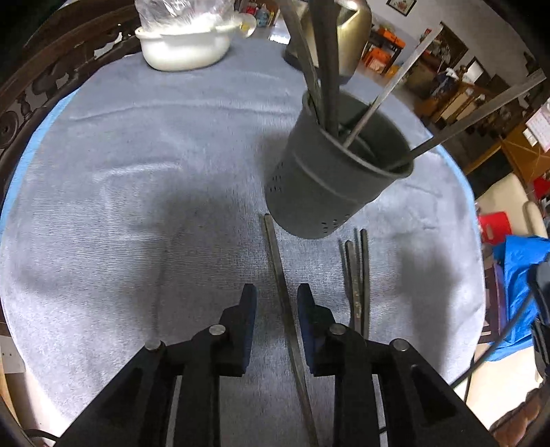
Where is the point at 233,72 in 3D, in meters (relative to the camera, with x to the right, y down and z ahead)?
(-0.066, -0.266, 0.261)

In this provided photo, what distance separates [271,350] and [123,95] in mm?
356

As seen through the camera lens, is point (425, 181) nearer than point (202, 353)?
No

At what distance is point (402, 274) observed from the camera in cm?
19.5

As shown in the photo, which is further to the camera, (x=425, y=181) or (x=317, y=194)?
(x=425, y=181)

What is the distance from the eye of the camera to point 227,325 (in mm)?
83

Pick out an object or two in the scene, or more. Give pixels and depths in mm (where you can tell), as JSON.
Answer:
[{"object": "dark grey utensil holder", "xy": [338, 171], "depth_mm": 100}, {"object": "white pot", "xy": [186, 44]}, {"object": "carved dark wooden rail", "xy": [35, 86]}, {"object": "grey-blue cloth", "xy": [137, 171], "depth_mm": 158}]

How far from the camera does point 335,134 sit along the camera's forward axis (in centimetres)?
9.8

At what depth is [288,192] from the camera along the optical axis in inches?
5.61

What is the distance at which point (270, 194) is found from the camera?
171mm

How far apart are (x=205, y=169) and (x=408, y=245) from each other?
235 millimetres

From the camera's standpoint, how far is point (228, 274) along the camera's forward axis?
150 mm

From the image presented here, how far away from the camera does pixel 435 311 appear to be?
192 millimetres

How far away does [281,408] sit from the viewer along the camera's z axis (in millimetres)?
120

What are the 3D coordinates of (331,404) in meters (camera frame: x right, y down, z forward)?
(0.046, 0.138, 0.128)

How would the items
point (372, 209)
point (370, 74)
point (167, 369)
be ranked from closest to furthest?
point (167, 369) → point (372, 209) → point (370, 74)

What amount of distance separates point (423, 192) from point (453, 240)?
0.324 feet

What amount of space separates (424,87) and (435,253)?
459.2 cm
